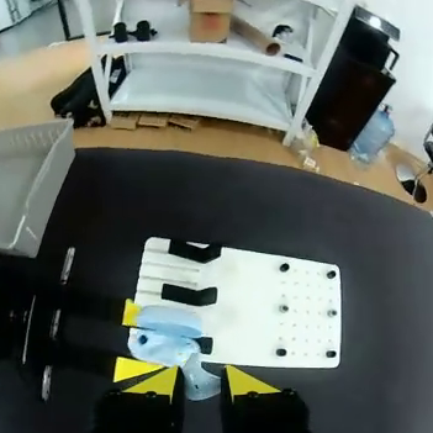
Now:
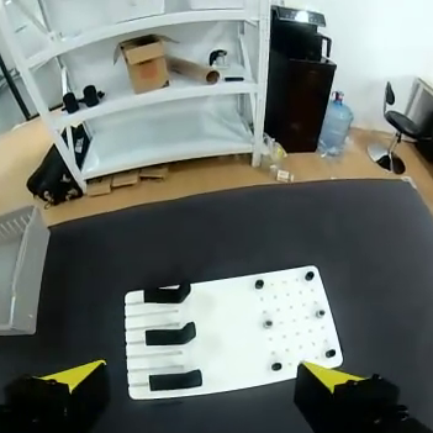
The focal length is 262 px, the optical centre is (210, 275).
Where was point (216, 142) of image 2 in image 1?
[254, 111]
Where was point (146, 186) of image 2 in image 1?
[172, 133]
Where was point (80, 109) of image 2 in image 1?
[129, 40]
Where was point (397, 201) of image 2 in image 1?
[422, 231]
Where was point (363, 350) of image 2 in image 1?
[358, 360]
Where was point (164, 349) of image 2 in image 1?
[178, 307]
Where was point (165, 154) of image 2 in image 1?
[200, 107]
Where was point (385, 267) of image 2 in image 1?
[396, 288]
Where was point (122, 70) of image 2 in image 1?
[183, 15]
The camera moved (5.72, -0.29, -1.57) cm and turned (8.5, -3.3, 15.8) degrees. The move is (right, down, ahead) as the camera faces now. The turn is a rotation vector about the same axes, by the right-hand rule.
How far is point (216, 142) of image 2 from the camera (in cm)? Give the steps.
Same point in image 1: (254, 111)
Lens distortion: too large to triangulate
Estimated depth ≈ 146.0 cm
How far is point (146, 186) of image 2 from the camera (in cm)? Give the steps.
Same point in image 1: (172, 133)
Lens distortion: too large to triangulate
Estimated depth ≈ 151.6 cm
